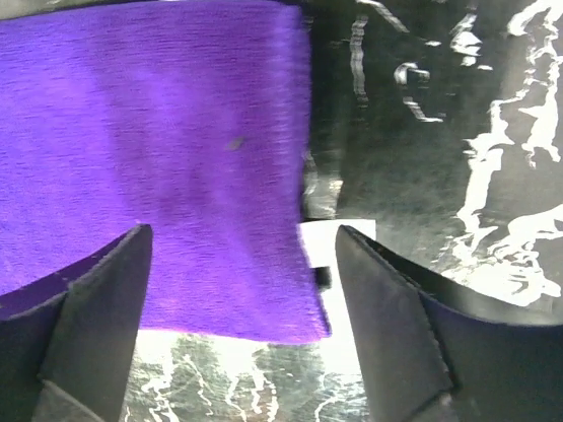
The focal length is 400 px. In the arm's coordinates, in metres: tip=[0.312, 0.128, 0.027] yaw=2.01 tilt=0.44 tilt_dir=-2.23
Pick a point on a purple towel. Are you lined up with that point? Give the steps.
Purple towel: at (75, 127)
Spot straight below the gripper: (242, 234)
Gap right in the image ≈ -0.061 m
Gap up in the image ≈ 0.040 m
Image right, in the arm's axes = (cos(yaw), sin(yaw)) = (cos(2.01), sin(2.01)) = (-0.425, 0.905)
Image up, in the arm's axes = (-sin(yaw), cos(yaw)) = (-0.905, -0.425)
Move = gap right × image right + gap up × image up = -0.061 × (-0.425, 0.905) + 0.040 × (-0.905, -0.425) = (-0.010, -0.072) m
New position = tip + move = (0.312, 0.128) + (-0.010, -0.072) = (0.302, 0.056) m
Length of the move = √((-0.010)² + (-0.072)²) = 0.073 m
Lined up (within 0.02 m)? 0.073 ≥ 0.02, so no
